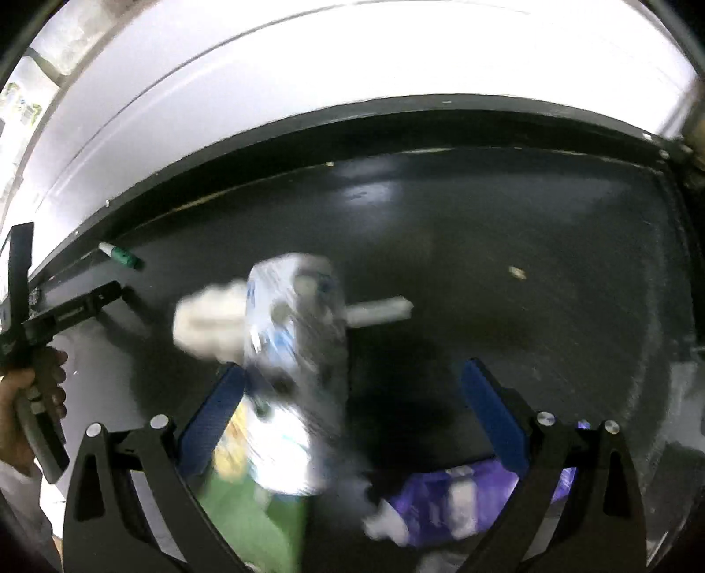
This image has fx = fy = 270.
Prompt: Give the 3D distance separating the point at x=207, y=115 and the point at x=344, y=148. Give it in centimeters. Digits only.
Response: 12.3

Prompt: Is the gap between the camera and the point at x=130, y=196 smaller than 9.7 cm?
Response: Nope

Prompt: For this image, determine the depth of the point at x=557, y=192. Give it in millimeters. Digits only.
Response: 174

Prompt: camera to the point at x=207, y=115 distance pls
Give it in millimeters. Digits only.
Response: 168

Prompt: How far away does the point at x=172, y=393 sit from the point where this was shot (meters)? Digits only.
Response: 0.187

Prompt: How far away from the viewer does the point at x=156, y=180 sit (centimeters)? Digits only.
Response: 20.2

